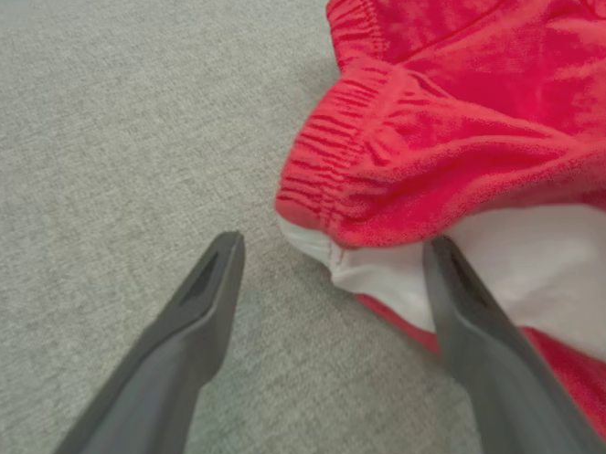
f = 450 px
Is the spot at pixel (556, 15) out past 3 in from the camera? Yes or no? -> Yes
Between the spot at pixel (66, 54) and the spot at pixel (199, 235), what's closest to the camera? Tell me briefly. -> the spot at pixel (199, 235)
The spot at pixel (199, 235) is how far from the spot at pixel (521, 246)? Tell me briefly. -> Close to 3.4 in.
